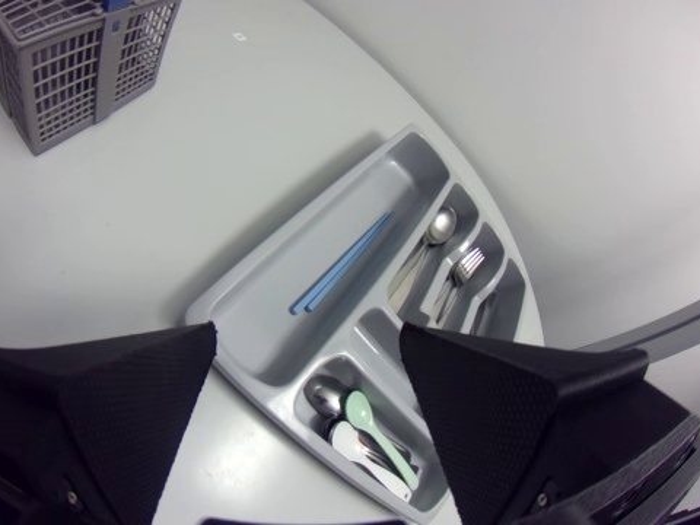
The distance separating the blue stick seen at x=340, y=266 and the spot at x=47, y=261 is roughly 249 millimeters.
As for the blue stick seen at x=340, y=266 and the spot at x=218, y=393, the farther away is the blue stick seen at x=340, y=266.
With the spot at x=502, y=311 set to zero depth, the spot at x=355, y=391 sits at -178 millimeters.
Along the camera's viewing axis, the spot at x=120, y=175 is 213 millimeters out.
